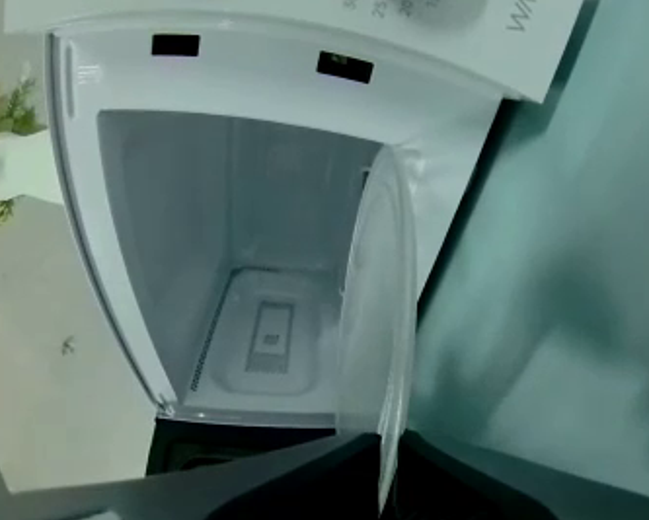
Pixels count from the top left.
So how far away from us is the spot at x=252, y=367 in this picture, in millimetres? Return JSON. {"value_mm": 356}
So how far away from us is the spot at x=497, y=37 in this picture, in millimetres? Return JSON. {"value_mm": 84}
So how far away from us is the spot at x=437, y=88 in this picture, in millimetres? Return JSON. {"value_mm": 124}
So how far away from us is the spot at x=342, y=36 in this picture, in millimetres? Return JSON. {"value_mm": 104}
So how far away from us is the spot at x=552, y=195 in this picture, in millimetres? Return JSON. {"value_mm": 99}
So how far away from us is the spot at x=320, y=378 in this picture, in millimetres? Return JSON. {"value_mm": 342}
